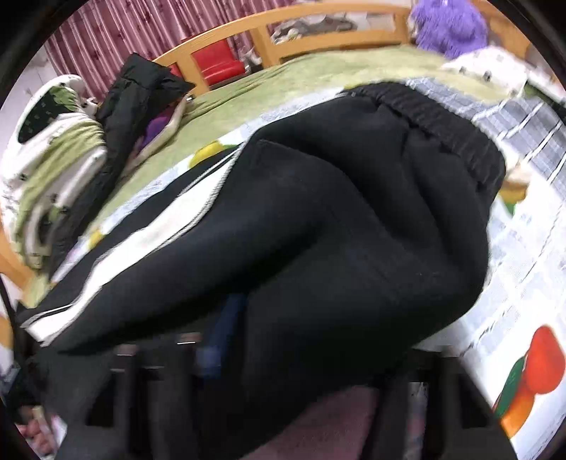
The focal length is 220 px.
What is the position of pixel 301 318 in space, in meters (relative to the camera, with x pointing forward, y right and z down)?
(0.079, 0.005, 0.029)

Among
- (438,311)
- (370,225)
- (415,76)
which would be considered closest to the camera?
(438,311)

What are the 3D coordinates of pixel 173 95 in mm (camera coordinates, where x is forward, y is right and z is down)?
(431, -306, -394)

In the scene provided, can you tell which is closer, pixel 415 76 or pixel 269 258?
pixel 269 258

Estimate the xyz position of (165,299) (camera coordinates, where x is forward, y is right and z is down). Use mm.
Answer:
(90, -58, 28)

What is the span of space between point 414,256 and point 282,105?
0.971 feet

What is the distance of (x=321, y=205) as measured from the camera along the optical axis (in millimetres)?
96

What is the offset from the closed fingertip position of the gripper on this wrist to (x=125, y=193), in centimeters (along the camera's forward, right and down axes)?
(20.9, -32.2, -13.1)

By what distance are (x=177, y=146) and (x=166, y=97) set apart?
20.0 centimetres

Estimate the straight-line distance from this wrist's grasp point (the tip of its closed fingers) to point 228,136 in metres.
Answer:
0.24

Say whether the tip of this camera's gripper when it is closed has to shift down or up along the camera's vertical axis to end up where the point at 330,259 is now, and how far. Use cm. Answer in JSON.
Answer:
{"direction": "up", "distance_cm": 2.9}

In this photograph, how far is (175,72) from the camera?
1.667 ft

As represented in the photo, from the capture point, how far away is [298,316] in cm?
8.0

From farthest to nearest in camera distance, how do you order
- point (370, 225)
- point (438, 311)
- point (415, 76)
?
point (415, 76) > point (370, 225) > point (438, 311)

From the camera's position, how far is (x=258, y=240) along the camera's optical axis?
9.3 cm

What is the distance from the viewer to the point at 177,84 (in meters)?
0.43

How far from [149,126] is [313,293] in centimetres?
54.1

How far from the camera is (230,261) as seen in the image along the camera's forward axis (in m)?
0.09

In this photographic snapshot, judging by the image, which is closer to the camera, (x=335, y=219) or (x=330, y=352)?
(x=330, y=352)

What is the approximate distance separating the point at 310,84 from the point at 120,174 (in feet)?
1.55

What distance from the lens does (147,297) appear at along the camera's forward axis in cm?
9.0

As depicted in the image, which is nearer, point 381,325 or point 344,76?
point 381,325

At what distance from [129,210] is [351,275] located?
0.31 metres

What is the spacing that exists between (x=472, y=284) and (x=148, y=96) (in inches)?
23.83

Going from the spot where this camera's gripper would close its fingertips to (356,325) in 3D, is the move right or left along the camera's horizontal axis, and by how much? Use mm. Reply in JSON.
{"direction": "right", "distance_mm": 24}

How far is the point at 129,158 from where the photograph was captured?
382 mm

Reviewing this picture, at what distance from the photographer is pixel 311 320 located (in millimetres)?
78
